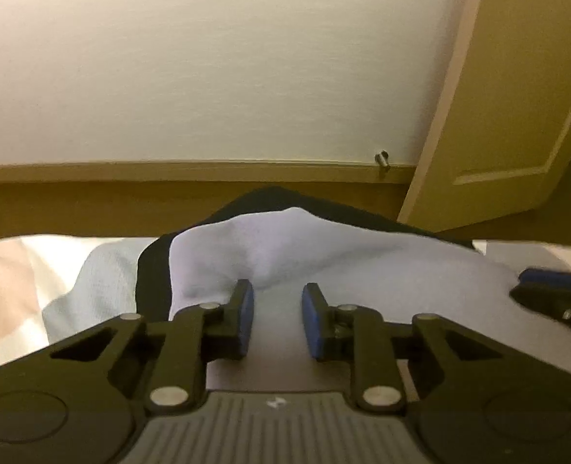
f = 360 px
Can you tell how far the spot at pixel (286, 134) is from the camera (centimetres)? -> around 110.8 cm
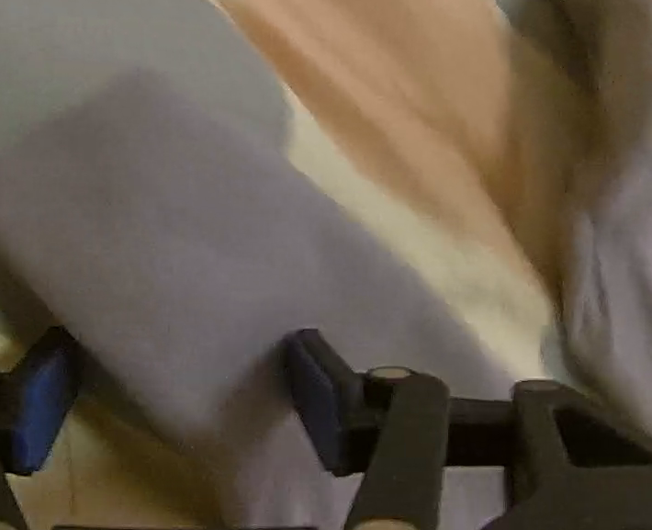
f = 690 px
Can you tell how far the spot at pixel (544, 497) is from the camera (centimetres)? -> around 7.2 cm
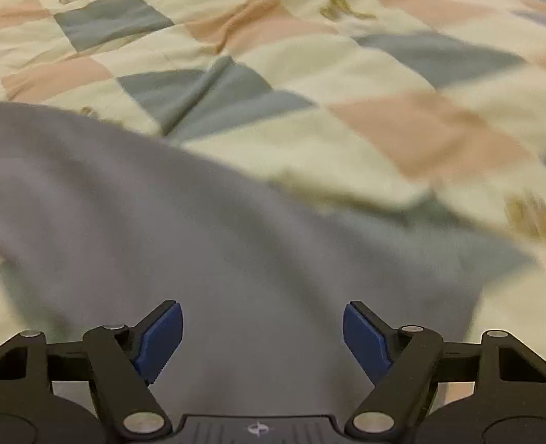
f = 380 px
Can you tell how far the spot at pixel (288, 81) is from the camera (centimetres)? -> around 40.3 cm
